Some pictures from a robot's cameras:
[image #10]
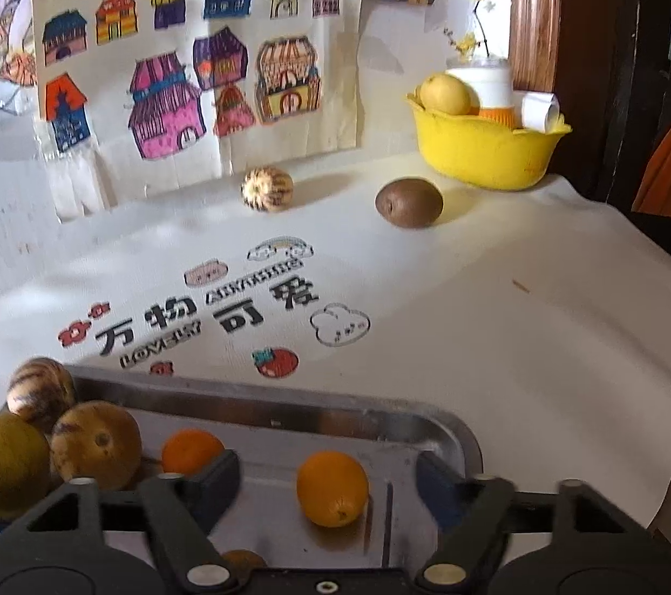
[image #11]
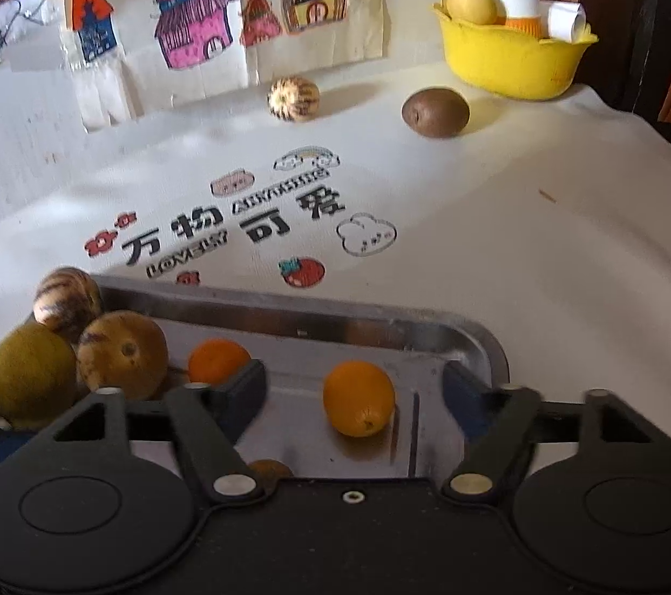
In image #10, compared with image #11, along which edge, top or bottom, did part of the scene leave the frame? bottom
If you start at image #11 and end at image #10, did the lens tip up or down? up
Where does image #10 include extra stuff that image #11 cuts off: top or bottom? top
